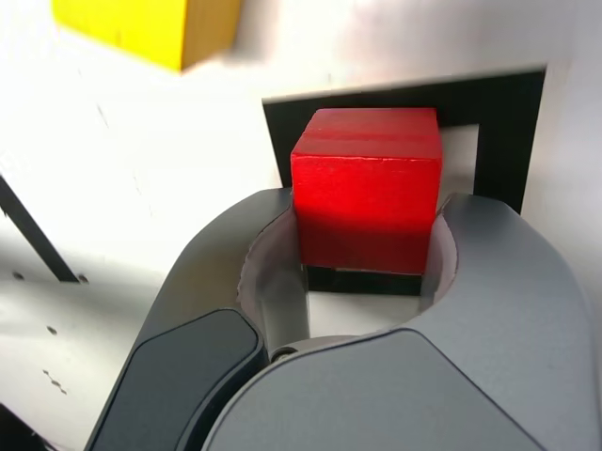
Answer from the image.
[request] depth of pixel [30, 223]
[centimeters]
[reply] 23
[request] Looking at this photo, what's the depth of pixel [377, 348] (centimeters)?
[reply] 6
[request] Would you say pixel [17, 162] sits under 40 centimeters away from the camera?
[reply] yep
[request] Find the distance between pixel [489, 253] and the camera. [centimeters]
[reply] 8
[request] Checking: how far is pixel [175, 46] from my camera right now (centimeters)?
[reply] 10
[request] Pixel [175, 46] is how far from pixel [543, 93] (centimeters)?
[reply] 12
